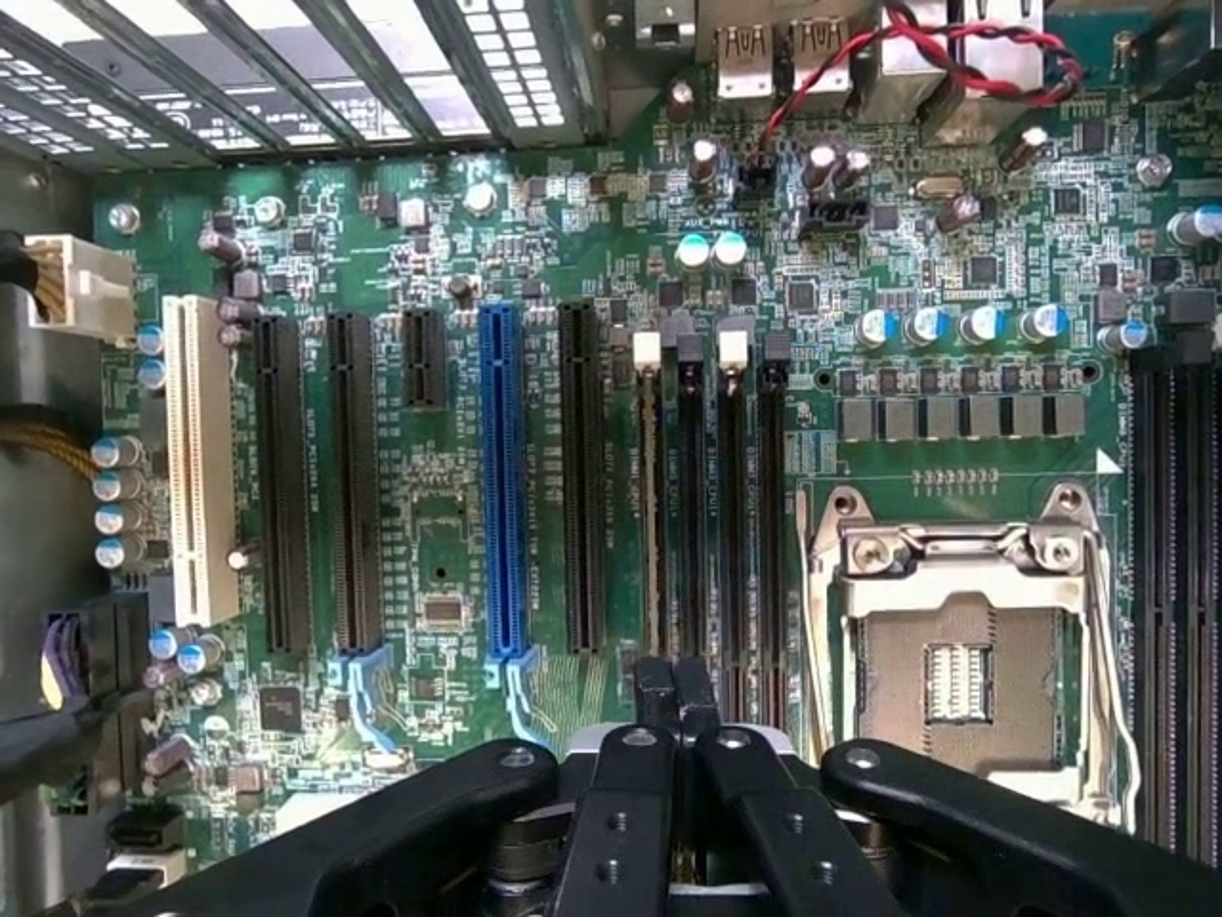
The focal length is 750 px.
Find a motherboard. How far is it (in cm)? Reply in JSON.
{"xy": [478, 430], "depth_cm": 20.2}
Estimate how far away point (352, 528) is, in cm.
19.6
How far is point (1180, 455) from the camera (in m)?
0.186
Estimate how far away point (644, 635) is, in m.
0.199
